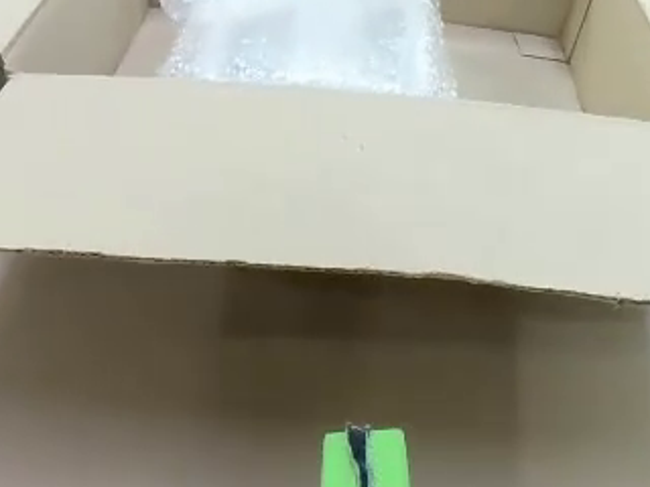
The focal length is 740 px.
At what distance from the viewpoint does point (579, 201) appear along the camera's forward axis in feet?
0.94

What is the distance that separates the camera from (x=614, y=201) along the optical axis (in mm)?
289

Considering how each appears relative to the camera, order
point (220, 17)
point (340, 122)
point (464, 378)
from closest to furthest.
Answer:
1. point (340, 122)
2. point (464, 378)
3. point (220, 17)

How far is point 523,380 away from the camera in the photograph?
354mm

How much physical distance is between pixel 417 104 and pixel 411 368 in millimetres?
127

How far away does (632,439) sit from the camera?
1.086 ft

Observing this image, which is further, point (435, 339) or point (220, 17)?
point (220, 17)

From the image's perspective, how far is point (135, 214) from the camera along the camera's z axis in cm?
26.4

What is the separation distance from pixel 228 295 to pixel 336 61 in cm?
15.2

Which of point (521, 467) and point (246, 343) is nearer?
point (521, 467)

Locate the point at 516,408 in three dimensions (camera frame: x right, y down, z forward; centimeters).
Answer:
(9.3, 8.0, 34.2)

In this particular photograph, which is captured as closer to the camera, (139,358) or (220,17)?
(139,358)

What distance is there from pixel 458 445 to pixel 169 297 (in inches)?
6.49

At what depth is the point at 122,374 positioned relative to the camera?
0.34m

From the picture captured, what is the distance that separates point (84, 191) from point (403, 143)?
5.22 inches

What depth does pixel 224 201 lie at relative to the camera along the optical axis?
27.2 centimetres

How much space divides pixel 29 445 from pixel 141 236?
0.13 metres

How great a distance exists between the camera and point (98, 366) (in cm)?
34.5

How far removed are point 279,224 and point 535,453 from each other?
0.17 m

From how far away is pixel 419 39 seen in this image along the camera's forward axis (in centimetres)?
43.7

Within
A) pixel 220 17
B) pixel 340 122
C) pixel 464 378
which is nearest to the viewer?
pixel 340 122

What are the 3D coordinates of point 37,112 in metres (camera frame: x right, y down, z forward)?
(-0.131, -0.060, 0.315)

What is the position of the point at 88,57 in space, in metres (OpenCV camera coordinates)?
(-0.156, -0.124, 0.460)
